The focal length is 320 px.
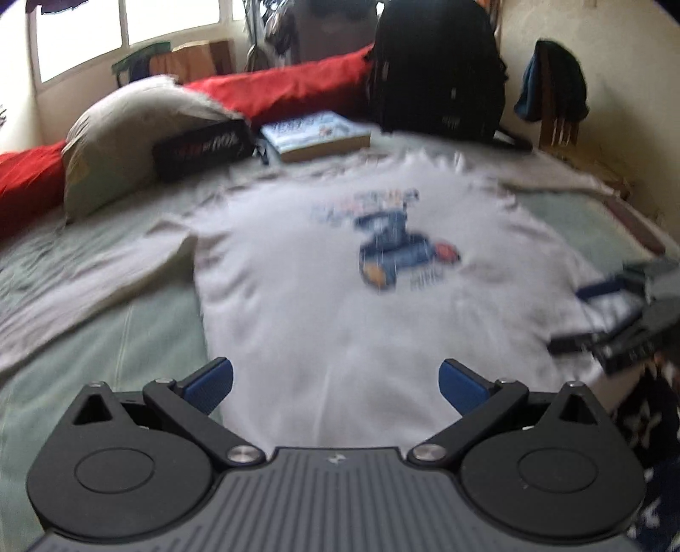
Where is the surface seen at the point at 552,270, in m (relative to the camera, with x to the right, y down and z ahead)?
(0.233, -0.017, 0.285)

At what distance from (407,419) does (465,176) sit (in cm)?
40.5

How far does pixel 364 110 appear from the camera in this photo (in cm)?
80.9

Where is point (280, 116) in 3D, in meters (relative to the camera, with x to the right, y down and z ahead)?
(-0.146, -0.442, 0.732)

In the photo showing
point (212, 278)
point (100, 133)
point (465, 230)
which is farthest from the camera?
point (100, 133)

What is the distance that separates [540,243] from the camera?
32.1 cm

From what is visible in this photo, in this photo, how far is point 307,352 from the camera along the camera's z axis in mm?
226

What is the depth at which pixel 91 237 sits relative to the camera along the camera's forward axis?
0.408 meters

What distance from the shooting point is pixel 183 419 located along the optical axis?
7.2 cm

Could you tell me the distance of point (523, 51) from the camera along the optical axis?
1210mm

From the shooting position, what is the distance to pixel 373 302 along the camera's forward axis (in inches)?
10.36

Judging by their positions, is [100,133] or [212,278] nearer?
[212,278]

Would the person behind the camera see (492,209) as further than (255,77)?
No

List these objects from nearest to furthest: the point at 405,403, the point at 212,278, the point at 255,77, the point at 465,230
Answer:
the point at 405,403
the point at 212,278
the point at 465,230
the point at 255,77

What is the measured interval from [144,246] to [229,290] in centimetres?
18.3

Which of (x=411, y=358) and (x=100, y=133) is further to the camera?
(x=100, y=133)

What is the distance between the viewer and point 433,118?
65.8 centimetres

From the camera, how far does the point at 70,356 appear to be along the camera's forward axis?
0.221 m

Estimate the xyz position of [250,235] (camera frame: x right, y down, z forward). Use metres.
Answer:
(-0.097, -0.058, 0.346)

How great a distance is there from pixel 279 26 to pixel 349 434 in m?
1.868

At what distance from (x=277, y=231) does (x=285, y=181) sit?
15.4 centimetres

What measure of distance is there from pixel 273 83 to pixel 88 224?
2.237ft

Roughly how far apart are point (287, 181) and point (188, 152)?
24.9 centimetres
